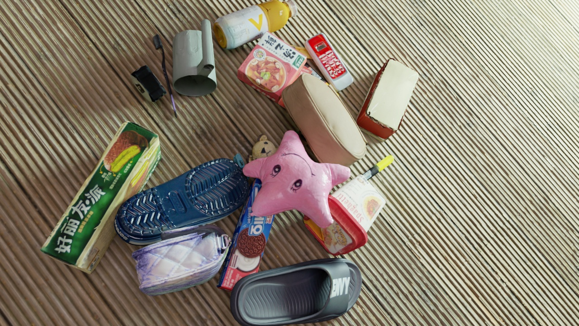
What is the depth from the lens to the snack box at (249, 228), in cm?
75.5
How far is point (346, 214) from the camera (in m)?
0.73
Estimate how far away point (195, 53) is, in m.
0.76
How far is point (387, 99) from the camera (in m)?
0.87
